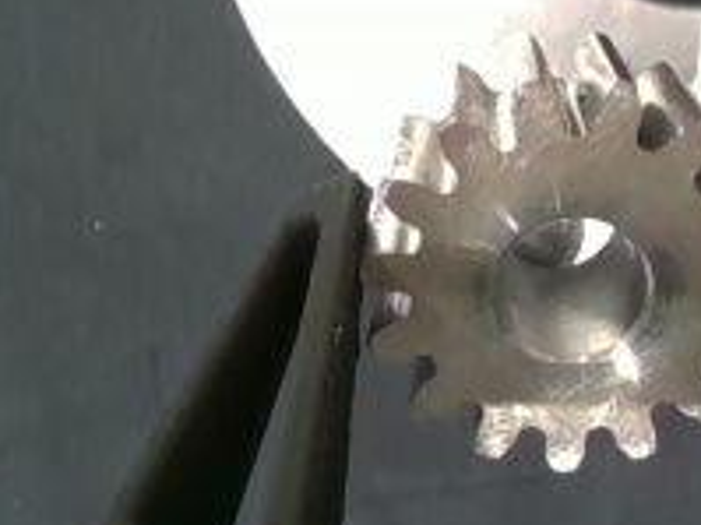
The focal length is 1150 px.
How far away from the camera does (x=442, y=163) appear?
113 mm

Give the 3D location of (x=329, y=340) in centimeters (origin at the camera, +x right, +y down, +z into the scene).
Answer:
(-0.1, 0.6, 9.6)

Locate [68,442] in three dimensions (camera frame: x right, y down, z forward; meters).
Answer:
(-0.048, 0.031, 0.202)

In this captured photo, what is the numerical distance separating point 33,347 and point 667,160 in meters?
0.124

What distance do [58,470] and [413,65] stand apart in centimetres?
9.8

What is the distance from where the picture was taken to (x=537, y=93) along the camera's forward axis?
0.112 meters

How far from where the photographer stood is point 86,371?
19.7 centimetres

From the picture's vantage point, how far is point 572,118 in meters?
0.111

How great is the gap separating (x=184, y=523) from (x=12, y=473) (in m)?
0.133

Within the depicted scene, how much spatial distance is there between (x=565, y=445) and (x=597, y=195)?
0.093 ft

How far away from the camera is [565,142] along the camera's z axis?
10.8 cm

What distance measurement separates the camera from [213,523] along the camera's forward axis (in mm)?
85

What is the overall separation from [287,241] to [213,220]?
0.076 m

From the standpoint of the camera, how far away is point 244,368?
95 millimetres

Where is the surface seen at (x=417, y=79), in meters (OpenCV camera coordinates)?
(0.010, -0.026, 0.161)

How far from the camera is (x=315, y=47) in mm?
162

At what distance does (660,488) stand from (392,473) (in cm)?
4.5

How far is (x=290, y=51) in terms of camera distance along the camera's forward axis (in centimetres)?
16.3
